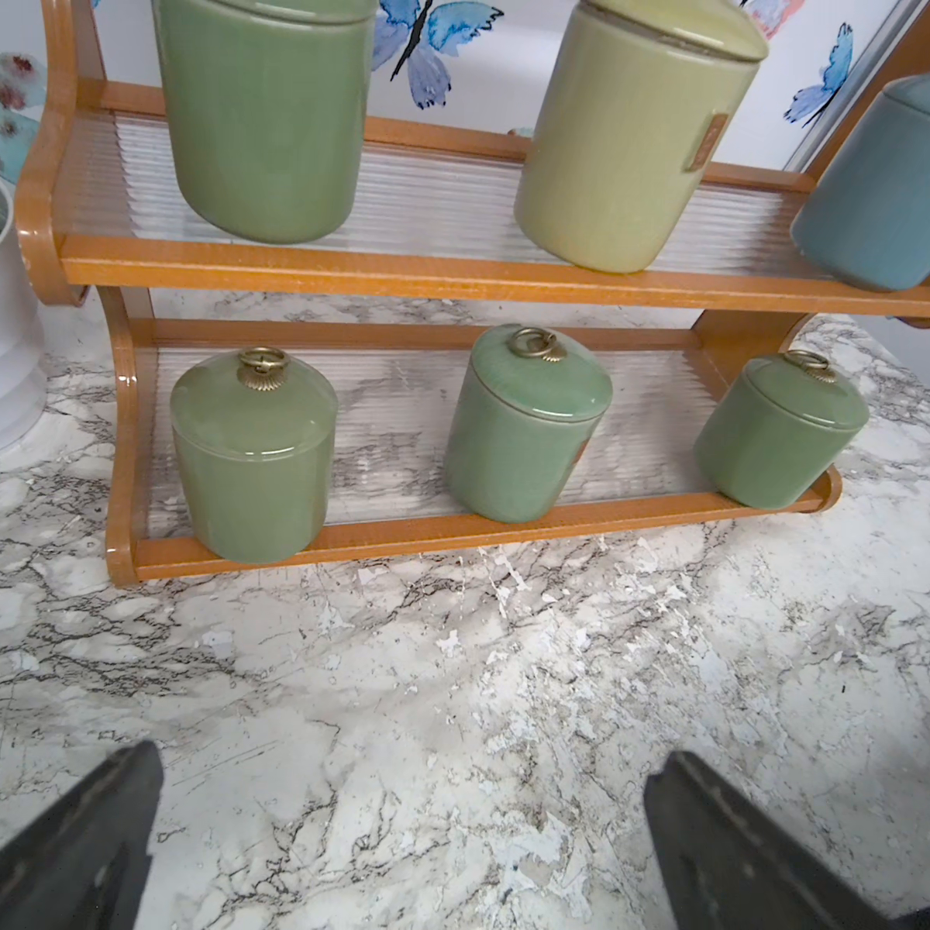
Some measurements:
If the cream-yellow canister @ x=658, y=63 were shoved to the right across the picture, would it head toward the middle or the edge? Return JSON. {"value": "the edge"}
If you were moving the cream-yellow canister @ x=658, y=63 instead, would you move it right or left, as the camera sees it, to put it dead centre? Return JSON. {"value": "left"}
